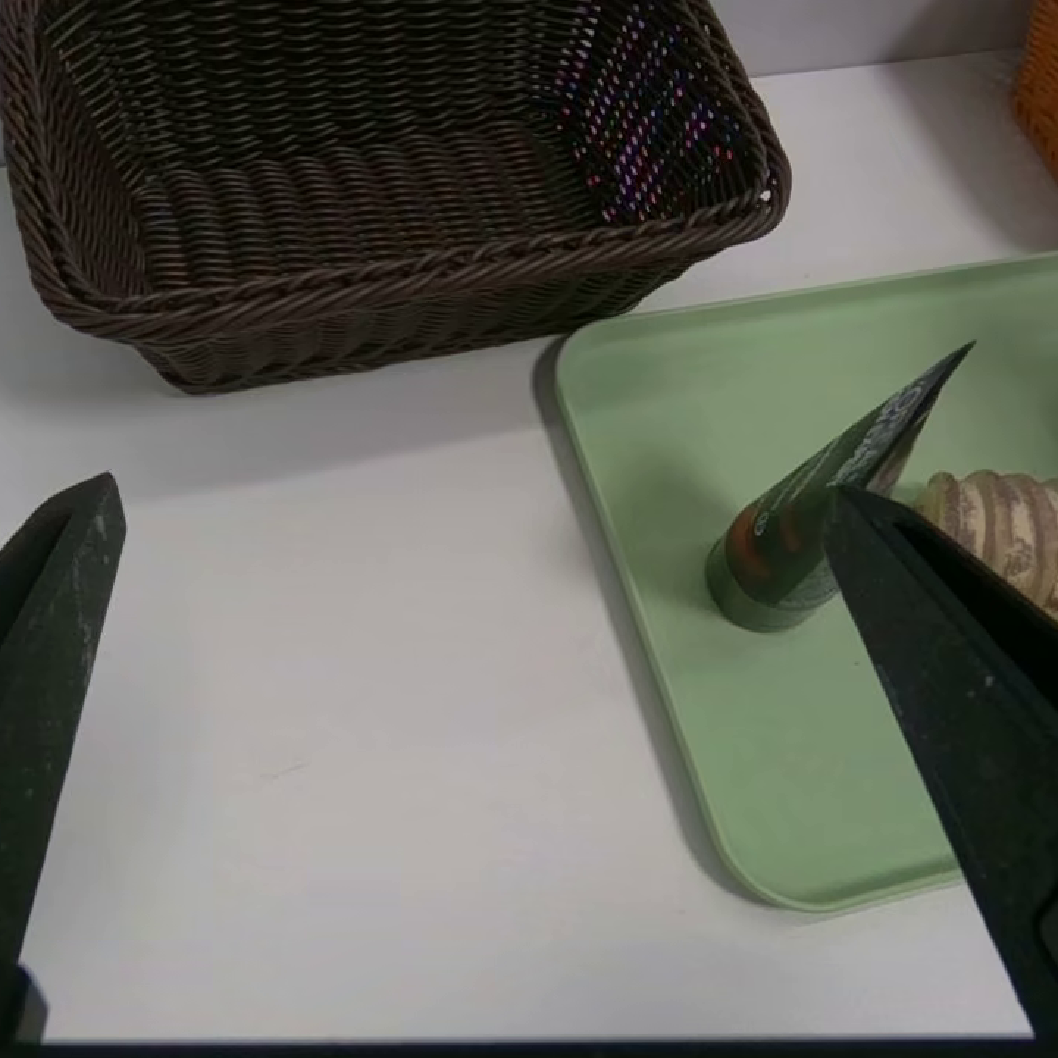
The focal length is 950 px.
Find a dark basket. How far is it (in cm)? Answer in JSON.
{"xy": [346, 185], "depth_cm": 48.3}
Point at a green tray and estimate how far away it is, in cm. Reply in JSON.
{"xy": [711, 391], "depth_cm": 44.3}
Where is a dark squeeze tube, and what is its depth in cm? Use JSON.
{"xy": [770, 575], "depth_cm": 34.8}
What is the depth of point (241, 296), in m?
0.334
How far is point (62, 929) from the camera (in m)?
0.331
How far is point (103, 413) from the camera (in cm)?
42.6
